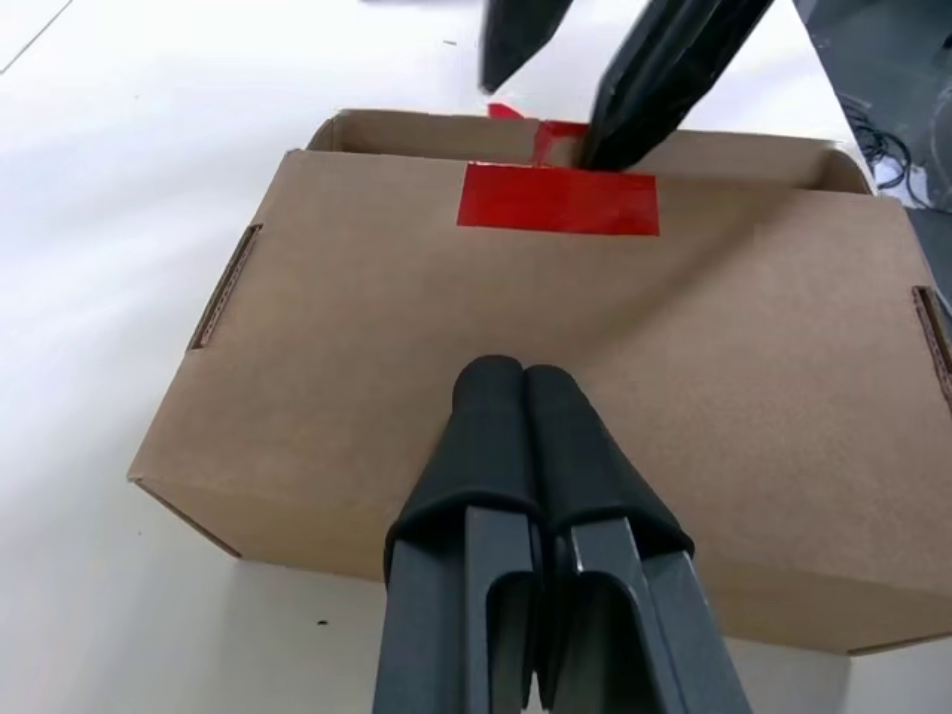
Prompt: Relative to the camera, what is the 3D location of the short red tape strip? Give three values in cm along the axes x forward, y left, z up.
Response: (13.9, -0.7, 3.9)

